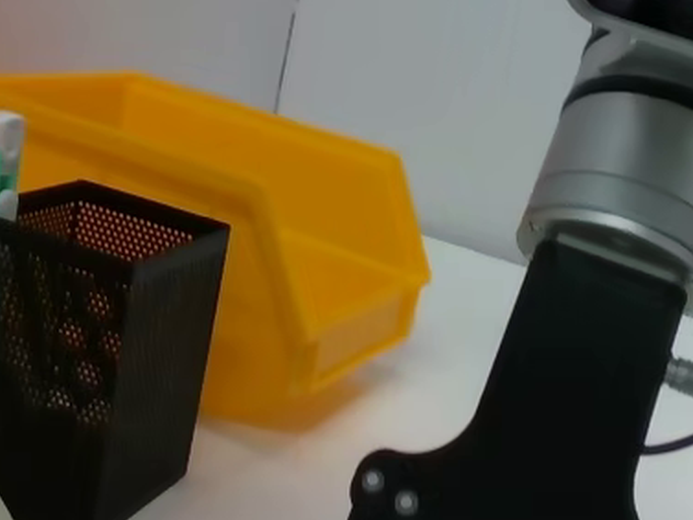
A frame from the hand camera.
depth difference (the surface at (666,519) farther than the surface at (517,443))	25.5 cm
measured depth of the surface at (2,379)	41.1 cm
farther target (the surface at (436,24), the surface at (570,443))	the surface at (436,24)
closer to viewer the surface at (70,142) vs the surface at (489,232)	the surface at (70,142)
